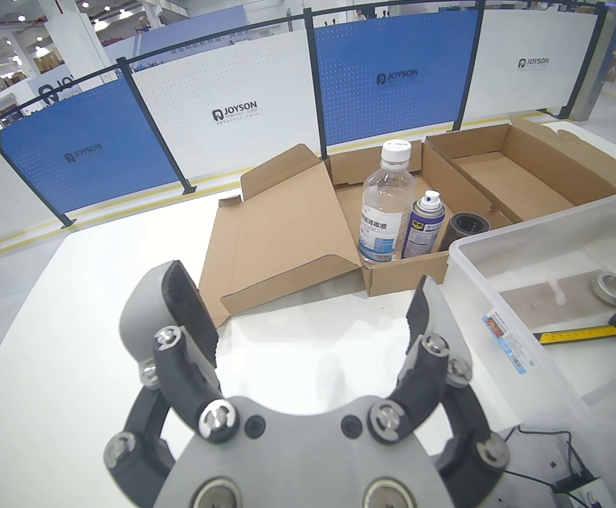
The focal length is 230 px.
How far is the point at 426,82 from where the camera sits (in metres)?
2.024

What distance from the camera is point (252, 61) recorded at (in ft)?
5.893

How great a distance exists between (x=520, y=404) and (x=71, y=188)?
345.3 cm

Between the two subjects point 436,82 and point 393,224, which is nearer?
point 393,224

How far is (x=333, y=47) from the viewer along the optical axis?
1788 mm

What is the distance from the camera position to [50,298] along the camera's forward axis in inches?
17.41

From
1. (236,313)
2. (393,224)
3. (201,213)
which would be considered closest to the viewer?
(393,224)

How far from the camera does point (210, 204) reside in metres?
0.566

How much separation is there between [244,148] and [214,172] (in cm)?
41.3

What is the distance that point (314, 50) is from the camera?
1789mm

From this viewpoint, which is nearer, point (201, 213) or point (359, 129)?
point (201, 213)

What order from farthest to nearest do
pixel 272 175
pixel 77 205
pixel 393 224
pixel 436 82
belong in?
pixel 77 205 > pixel 436 82 > pixel 272 175 > pixel 393 224

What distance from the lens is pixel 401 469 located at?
0.168 feet

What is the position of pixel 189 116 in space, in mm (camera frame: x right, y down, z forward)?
(-1024, -1325, 1999)

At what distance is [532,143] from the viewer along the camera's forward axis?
450mm

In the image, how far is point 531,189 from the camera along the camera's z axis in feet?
1.421

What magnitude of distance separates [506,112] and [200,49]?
10.003ft

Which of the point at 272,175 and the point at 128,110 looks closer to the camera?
the point at 272,175

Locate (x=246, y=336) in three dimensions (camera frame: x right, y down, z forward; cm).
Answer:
(-8.1, 10.2, 32.6)

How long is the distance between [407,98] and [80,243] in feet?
8.809

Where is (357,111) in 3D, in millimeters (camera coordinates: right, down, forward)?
(520, -1459, 2163)

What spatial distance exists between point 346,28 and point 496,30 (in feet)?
4.428

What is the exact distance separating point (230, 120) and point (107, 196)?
5.176ft
